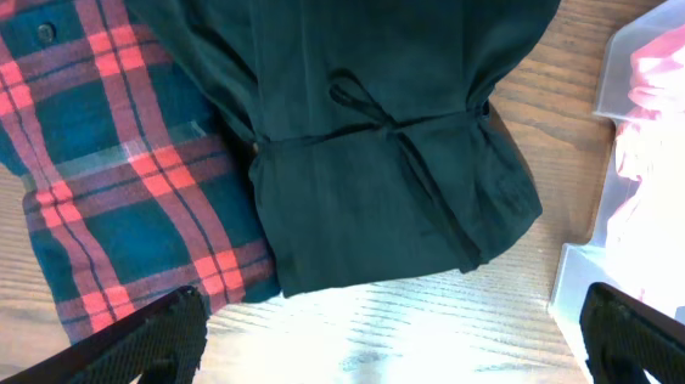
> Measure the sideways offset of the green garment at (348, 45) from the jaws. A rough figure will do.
2 centimetres left
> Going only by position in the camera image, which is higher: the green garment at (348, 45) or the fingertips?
the green garment at (348, 45)
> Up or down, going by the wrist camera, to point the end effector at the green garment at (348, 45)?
up
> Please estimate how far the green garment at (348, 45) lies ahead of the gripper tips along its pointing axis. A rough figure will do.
around 18 centimetres
